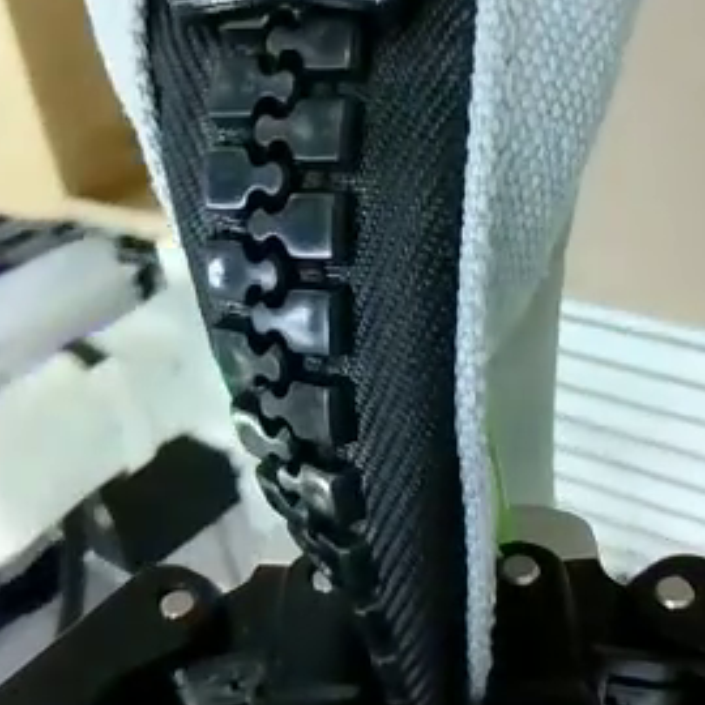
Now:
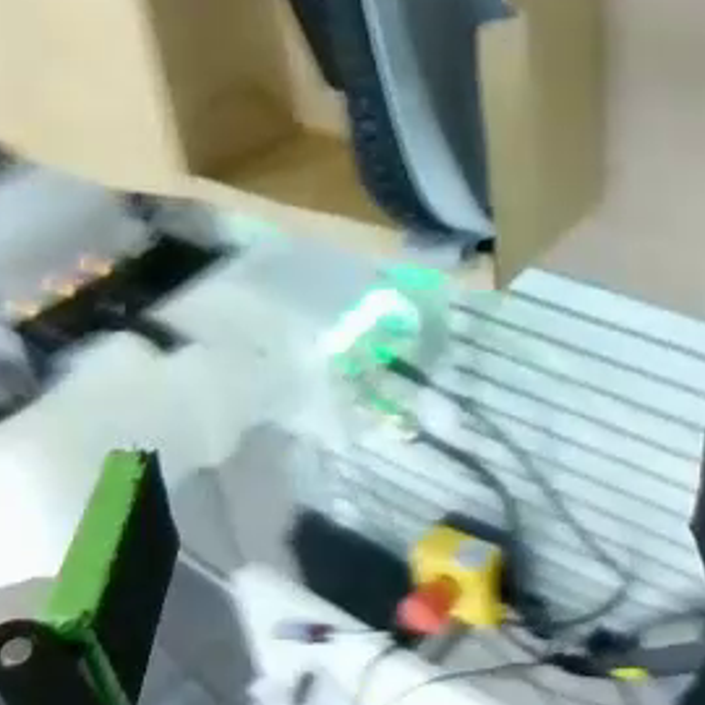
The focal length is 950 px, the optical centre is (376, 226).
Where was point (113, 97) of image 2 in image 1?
[17, 145]
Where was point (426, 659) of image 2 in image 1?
hidden
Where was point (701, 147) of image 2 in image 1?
hidden
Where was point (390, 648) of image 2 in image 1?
hidden
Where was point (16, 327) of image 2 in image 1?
hidden
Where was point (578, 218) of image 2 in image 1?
hidden
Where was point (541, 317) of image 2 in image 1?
hidden
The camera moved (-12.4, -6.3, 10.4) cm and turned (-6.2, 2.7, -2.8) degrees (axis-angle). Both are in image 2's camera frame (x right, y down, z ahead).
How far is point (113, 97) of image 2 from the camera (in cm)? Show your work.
In image 1: (17, 145)
Lens distortion: too large to triangulate
Depth by eye ~ 46.1 cm
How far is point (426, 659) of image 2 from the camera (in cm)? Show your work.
In image 1: hidden, so can't triangulate
Depth by eye ~ 80.4 cm
